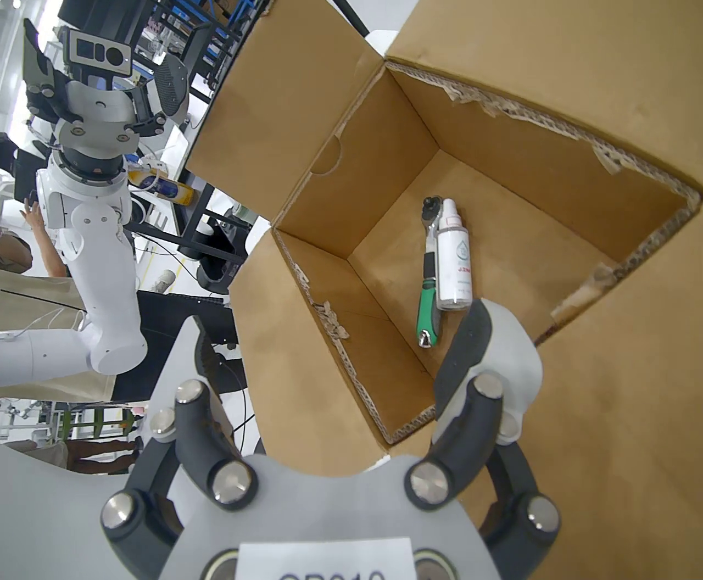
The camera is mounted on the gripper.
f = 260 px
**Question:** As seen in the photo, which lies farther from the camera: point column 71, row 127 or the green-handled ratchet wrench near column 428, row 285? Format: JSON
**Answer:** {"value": "green-handled ratchet wrench near column 428, row 285"}

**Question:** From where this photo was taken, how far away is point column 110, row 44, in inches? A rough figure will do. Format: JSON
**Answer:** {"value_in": 10}

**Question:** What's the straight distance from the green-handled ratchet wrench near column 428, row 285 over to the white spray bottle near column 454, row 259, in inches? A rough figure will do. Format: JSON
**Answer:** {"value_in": 2}

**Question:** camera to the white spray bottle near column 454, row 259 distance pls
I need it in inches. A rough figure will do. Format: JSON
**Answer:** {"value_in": 12}

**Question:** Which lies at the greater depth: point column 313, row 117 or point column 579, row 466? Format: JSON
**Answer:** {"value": "point column 313, row 117"}

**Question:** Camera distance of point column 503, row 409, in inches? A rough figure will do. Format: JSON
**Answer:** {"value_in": 3}

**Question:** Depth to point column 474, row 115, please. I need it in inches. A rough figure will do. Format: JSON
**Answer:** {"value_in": 9}

